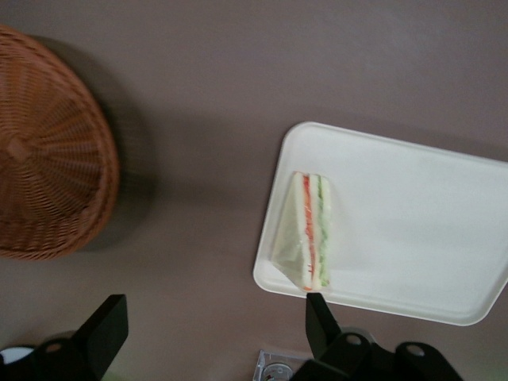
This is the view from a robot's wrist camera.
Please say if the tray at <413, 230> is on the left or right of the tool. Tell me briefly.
I'm going with right.
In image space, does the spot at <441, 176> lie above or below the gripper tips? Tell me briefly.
In the frame, the spot at <441, 176> is above the gripper tips.
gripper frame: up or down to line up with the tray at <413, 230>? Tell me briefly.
You'd move down.
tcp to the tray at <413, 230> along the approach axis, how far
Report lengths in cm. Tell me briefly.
Estimated 26.5 cm.
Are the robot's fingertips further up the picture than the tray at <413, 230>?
No.
